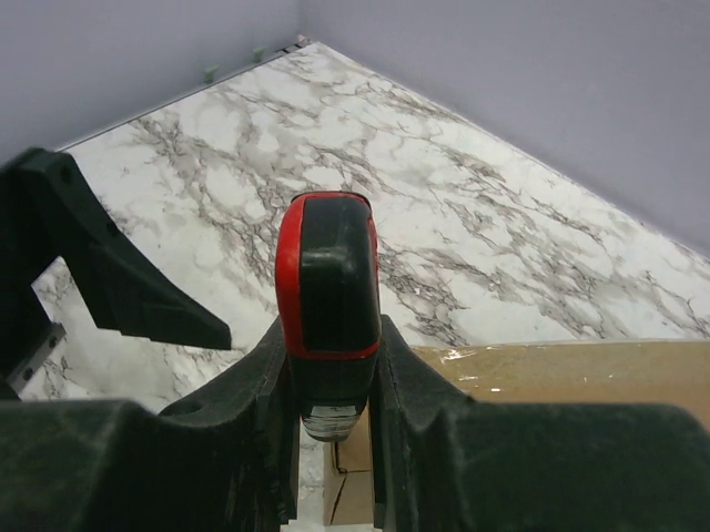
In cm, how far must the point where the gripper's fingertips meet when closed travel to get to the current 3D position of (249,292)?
32.3

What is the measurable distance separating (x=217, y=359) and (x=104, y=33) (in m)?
0.474

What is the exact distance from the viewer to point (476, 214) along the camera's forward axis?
552mm

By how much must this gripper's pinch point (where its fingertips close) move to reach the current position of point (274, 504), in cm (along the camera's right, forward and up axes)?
(-1.1, -6.4, -2.7)

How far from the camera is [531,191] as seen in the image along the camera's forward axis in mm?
589

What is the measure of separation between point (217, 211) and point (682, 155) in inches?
21.92

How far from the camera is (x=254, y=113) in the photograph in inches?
25.06

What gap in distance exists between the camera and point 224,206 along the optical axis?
52.2cm

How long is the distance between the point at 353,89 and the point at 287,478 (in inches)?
27.13

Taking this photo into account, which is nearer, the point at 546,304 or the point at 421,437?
the point at 421,437

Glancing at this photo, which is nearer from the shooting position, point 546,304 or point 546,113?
point 546,304

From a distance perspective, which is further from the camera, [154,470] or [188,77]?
[188,77]

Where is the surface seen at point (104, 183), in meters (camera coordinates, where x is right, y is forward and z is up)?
(-0.311, 0.528, 0.105)

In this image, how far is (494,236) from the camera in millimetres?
532

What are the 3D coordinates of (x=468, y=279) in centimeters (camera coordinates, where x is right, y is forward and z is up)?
(12.4, 48.8, -1.2)

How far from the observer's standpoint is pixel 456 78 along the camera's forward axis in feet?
2.149

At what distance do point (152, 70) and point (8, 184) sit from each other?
55.8 cm

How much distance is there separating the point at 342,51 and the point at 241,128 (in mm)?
286

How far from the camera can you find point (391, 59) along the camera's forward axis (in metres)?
0.718

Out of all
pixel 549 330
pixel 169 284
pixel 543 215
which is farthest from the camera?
pixel 543 215

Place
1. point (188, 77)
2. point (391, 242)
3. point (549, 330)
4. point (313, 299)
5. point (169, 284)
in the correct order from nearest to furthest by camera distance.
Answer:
point (313, 299), point (169, 284), point (549, 330), point (391, 242), point (188, 77)

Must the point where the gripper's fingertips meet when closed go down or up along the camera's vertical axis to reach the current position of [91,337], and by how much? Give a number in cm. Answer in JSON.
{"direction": "down", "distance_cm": 4.5}

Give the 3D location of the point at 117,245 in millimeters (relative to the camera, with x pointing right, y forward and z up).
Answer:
(-118, 211, 12)

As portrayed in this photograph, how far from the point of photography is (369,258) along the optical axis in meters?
0.078

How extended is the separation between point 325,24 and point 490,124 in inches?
13.97

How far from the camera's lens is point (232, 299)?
0.447m

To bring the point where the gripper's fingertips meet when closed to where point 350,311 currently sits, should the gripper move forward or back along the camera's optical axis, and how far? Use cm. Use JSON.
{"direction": "back", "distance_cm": 7.0}
